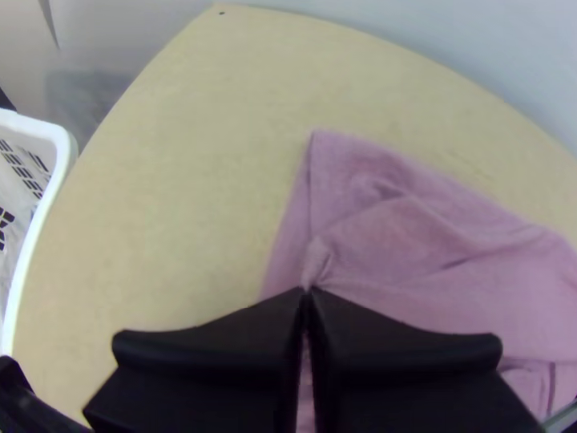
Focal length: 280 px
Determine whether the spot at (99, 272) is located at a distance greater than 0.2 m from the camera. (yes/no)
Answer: No
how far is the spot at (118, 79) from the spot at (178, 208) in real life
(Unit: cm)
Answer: Approximately 43.5 cm
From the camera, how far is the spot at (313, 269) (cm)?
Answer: Approximately 15.0 cm
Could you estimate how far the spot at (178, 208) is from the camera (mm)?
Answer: Approximately 159 mm
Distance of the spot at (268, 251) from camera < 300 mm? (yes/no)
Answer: Yes
